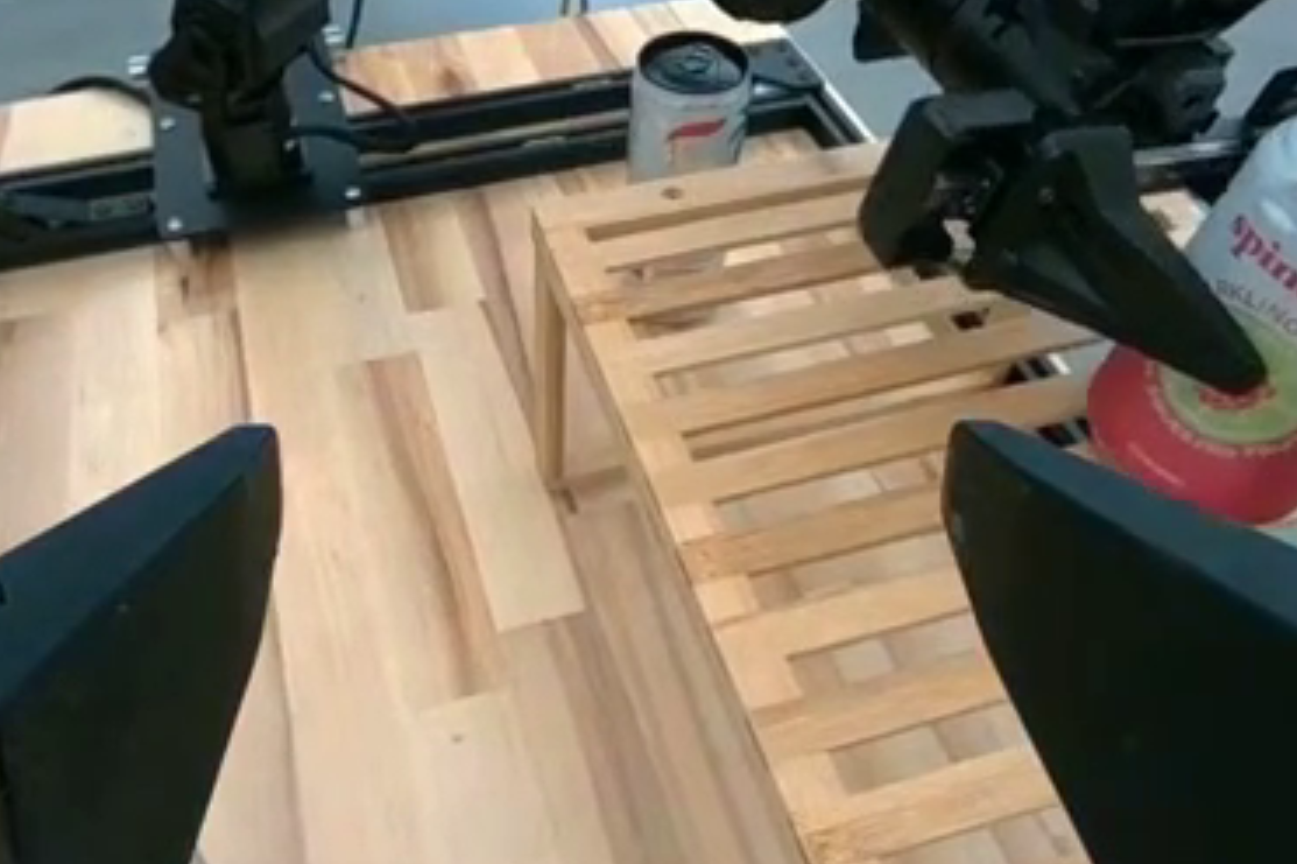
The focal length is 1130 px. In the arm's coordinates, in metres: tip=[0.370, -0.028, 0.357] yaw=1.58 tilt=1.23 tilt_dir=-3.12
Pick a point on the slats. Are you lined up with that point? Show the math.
Slats: pixel (921, 428)
Where the gripper would land if lowered vertically: below the image
Offset right in the image: about 0.115 m
Offset up in the image: about 0.172 m
Image right, in the arm's axes = (cos(yaw), sin(yaw)) = (cos(1.58), sin(1.58)) = (-0.009, 1.000)
Image up, in the arm's axes = (-sin(yaw), cos(yaw)) = (-1.000, -0.009)
Move = offset right * image right + offset up * image up = 0.115 * (-0.009, 1.000) + 0.172 * (-1.000, -0.009) = (-0.173, 0.113) m
Goal = tip + move = (0.370, -0.028) + (-0.173, 0.113) = (0.197, 0.085) m
Length of the move = sqrt((-0.173)^2 + 0.113^2) = 0.207 m
Lined up (within 0.02 m)? 0.207 >= 0.02, so no
